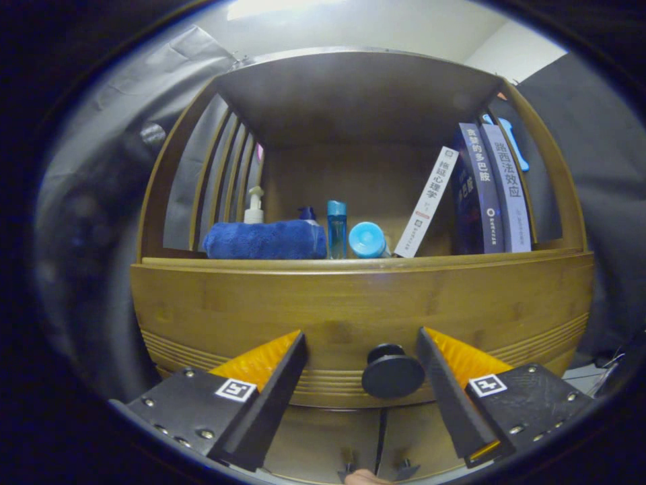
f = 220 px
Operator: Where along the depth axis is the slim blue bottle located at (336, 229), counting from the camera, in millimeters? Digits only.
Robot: 440
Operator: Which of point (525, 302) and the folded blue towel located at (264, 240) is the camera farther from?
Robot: folded blue towel located at (264, 240)
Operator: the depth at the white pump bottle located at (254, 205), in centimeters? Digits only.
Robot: 45.2
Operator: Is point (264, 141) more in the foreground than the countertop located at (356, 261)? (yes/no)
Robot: no
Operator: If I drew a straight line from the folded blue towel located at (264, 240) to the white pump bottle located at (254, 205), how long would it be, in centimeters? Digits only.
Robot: 21.2
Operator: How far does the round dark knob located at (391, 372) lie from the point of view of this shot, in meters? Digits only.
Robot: 0.109
